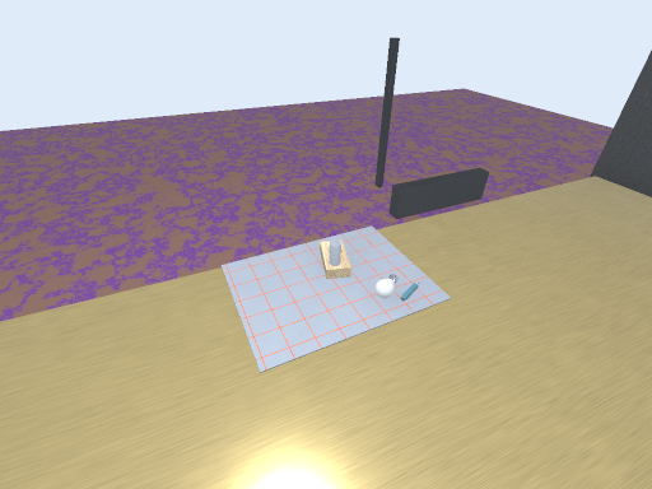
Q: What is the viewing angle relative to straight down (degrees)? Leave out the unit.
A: 55
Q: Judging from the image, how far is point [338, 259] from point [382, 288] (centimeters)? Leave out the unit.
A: 8
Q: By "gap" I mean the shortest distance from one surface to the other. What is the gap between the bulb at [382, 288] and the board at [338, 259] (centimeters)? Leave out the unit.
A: 5
